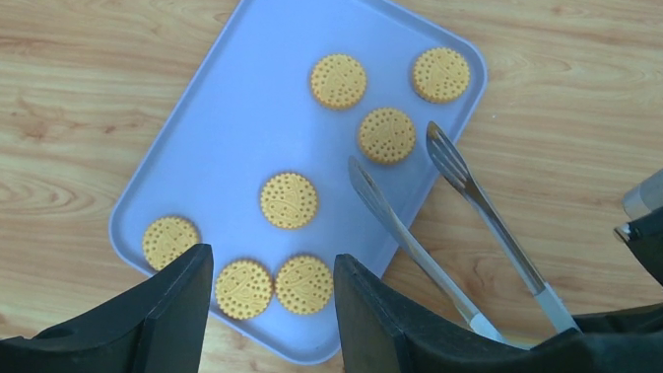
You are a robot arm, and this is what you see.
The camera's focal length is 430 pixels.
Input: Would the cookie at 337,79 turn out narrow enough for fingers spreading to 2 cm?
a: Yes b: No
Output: b
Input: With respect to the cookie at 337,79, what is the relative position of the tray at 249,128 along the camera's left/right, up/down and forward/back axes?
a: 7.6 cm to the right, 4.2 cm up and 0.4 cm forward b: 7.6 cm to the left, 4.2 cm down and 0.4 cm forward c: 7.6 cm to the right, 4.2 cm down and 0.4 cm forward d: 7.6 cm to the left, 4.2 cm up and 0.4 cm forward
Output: b
